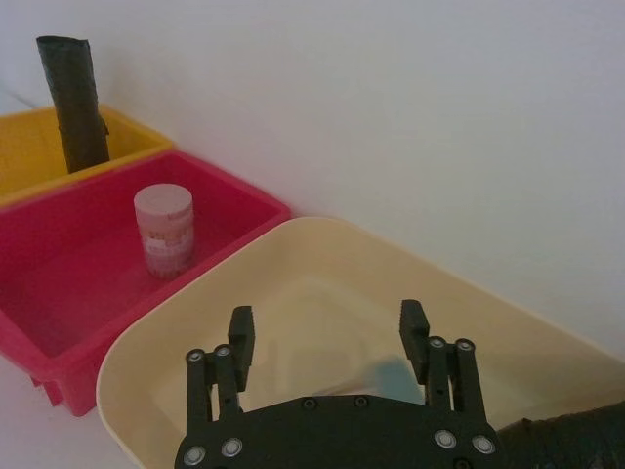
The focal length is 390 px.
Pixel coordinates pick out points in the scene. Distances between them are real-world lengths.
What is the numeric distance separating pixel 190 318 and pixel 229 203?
15.1 cm

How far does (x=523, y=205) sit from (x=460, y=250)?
61 mm

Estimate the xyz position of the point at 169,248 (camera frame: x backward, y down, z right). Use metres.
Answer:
(-0.342, 0.013, -0.129)

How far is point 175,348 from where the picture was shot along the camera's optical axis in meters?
0.28

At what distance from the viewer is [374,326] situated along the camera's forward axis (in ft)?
1.15

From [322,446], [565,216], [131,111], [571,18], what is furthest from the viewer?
[131,111]

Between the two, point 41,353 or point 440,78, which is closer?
point 41,353

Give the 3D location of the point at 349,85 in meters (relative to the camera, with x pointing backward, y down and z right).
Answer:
(-0.303, -0.118, 0.028)

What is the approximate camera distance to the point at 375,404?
0.367 feet

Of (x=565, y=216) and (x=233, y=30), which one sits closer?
(x=565, y=216)

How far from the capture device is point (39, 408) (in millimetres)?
256

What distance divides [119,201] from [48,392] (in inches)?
8.01

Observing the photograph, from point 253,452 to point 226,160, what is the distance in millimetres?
357

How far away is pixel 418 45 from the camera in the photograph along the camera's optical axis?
0.26 meters

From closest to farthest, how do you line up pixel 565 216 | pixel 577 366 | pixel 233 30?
pixel 565 216 → pixel 577 366 → pixel 233 30

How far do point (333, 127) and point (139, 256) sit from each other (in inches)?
8.93

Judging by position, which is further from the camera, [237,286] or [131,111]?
[131,111]

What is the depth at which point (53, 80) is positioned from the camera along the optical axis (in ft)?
1.24

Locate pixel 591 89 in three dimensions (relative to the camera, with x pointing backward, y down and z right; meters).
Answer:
(-0.218, -0.083, 0.159)

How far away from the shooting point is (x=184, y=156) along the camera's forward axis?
0.42 m

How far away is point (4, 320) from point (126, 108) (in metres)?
0.33

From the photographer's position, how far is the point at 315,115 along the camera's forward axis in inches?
13.11

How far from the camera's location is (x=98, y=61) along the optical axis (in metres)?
0.47
